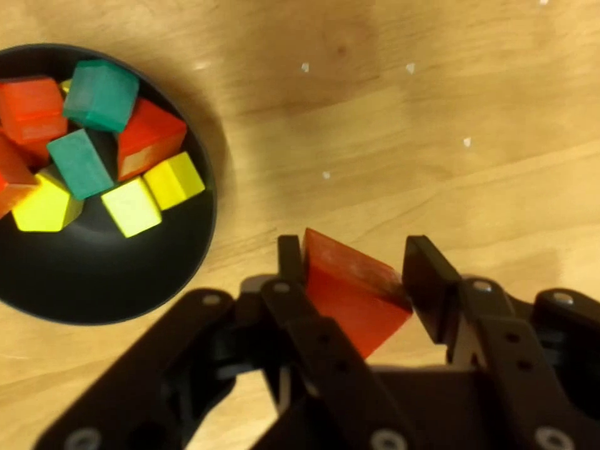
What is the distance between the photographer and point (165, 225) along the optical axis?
329 millimetres

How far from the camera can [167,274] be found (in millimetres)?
308

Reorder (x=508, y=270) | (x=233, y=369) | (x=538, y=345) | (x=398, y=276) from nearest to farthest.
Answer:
1. (x=538, y=345)
2. (x=233, y=369)
3. (x=398, y=276)
4. (x=508, y=270)

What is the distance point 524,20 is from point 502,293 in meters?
0.262

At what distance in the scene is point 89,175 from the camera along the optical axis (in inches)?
11.12

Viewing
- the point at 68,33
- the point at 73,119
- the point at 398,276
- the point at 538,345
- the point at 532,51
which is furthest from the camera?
the point at 532,51

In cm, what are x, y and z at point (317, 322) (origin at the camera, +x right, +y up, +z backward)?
(0.4, -2.2, -10.2)

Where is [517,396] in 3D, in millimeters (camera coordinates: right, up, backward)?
(36, -29, -79)

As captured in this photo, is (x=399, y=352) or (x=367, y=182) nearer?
(x=367, y=182)

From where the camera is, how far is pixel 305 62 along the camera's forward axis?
0.311m

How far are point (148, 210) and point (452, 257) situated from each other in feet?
0.776

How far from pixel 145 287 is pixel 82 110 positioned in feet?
0.408

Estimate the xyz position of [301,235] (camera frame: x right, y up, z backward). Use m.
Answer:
(0.001, -0.008, -0.354)

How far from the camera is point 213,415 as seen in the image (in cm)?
40.7

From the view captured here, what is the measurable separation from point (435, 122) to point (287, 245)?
0.220 metres

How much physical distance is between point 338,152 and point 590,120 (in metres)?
0.184

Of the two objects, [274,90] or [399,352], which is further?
[399,352]

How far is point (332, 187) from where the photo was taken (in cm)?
34.4

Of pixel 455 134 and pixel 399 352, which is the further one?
pixel 399 352

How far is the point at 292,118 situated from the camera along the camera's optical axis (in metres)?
0.323

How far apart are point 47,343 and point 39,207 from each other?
0.145 meters

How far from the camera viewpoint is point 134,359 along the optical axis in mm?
94

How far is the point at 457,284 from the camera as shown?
5.21 inches
